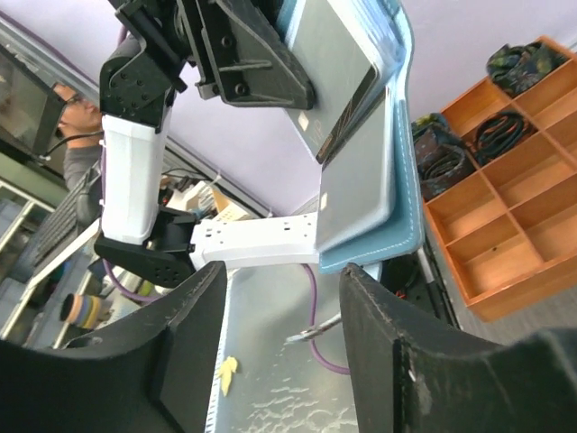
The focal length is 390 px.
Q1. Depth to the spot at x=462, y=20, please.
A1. about 624 millimetres

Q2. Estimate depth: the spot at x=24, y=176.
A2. about 3907 millimetres

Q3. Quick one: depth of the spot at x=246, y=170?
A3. about 822 millimetres

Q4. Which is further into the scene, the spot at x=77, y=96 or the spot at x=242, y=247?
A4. the spot at x=77, y=96

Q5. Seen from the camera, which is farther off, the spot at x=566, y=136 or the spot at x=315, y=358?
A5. the spot at x=315, y=358

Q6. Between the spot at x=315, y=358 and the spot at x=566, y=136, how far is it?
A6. about 456 millimetres

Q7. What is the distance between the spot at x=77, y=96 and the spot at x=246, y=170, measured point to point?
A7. about 358 millimetres

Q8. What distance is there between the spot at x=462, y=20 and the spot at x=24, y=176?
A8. about 4408 millimetres

